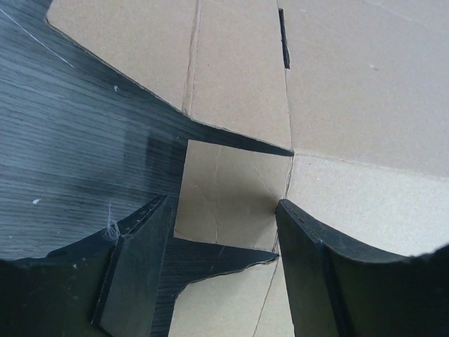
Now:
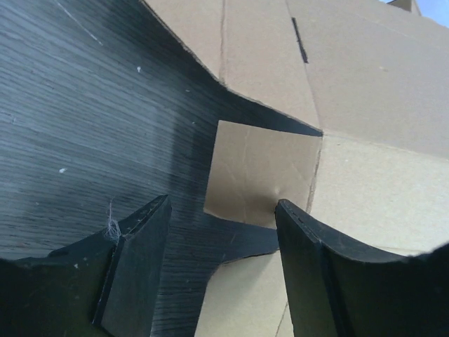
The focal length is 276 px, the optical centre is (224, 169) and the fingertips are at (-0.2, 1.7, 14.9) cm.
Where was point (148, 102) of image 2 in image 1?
[127, 121]
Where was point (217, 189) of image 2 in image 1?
[188, 211]
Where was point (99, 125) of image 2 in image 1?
[73, 152]
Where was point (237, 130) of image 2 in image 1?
[208, 149]
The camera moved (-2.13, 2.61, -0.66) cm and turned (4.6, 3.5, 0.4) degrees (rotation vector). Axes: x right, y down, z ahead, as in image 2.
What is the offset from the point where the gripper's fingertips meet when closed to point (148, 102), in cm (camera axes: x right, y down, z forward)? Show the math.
In image 1: (127, 121)
Lens distortion: small
Corrected for the turn = (127, 121) rotated by (-4.6, -3.5, -0.4) degrees = (109, 143)
Disparity in y = 143 - 102 = 41 px
Pixels from centre = 143 - 169 = -26 px
Depth = (focal length * move down - pixels from centre * move ahead) / disparity = (276 * 2.61 - (-26) * (-0.66)) / 41 = (720.36 - 17.16) / 41 = 703.2 / 41 = 17.2 cm
Right of the camera = (x - centre x) * depth / focal length = (148 - 224) * 17.2 / 276 = -4.7 cm
Down from the camera = (y - centre y) * depth / focal length = (102 - 169) * 17.2 / 276 = -4.2 cm
From the fingertips = (right, down, depth) - fingertips = (-4.7, -4.2, 17.2) - (-0.2, 1.7, 14.9) = (-4.5, -5.9, 2.3) cm
Is that point where the fingertips would close? no
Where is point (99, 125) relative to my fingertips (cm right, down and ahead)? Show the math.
In image 1: (73, 152)
Lens distortion: small
Corrected for the turn = (73, 152) rotated by (-4.6, -3.5, -0.4) degrees = (51, 175)
Disparity in y = 175 - 125 = 50 px
Pixels from centre = 175 - 169 = 6 px
Depth = (focal length * move down - pixels from centre * move ahead) / disparity = (276 * 2.61 - 6 * (-0.66)) / 50 = (720.36 - (-3.96)) / 50 = 724.32 / 50 = 14.5 cm
Right of the camera ≈ -6.7 cm
Down from the camera ≈ -2.4 cm
From the fingertips = (right, down, depth) - fingertips = (-6.7, -2.4, 14.5) - (-0.2, 1.7, 14.9) = (-6.5, -4.1, -0.4) cm
Is that point where the fingertips would close? no
